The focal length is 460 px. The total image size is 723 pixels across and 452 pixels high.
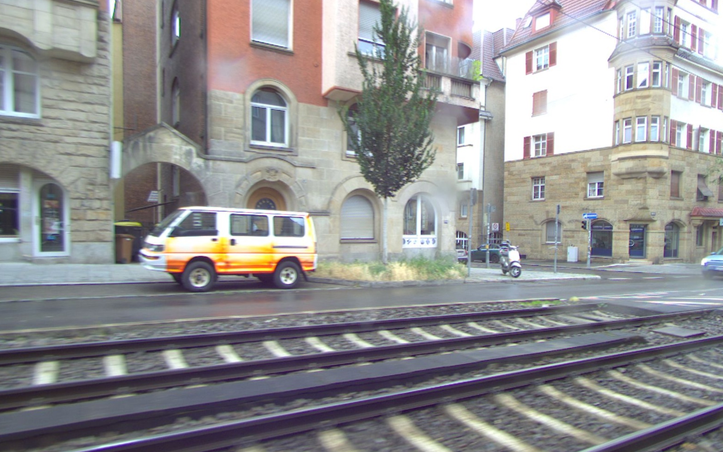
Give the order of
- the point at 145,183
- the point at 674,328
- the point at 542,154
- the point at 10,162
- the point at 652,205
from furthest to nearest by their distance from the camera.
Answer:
the point at 542,154, the point at 145,183, the point at 652,205, the point at 10,162, the point at 674,328

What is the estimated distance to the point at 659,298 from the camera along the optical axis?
1096 centimetres

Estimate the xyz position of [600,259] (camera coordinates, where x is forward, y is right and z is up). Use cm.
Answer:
(3081, 1613, -218)

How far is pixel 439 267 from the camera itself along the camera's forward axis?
14.9 metres

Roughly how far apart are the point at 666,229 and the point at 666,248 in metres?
1.80

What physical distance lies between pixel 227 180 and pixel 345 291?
574 cm

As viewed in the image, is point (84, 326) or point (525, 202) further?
point (525, 202)

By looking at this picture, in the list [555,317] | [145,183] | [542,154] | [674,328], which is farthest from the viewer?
[542,154]

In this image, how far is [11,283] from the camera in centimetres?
1013

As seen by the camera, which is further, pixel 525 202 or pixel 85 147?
pixel 525 202

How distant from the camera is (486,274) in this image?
15762 millimetres

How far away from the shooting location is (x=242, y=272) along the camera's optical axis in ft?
38.3

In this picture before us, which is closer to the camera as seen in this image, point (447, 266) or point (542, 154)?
point (447, 266)

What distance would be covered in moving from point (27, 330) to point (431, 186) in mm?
15337

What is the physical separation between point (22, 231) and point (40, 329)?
2.77 m

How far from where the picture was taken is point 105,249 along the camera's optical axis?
44.8 ft

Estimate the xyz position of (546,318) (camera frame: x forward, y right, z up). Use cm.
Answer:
(917, 372, -179)

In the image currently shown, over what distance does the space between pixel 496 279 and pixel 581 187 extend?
21.5 m

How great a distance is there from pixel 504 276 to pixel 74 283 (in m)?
12.9

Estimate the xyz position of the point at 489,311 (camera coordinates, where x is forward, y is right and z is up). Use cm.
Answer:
(894, 252, -161)

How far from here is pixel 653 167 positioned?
2934cm

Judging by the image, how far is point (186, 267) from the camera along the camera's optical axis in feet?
34.1

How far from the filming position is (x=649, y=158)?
29.3 m
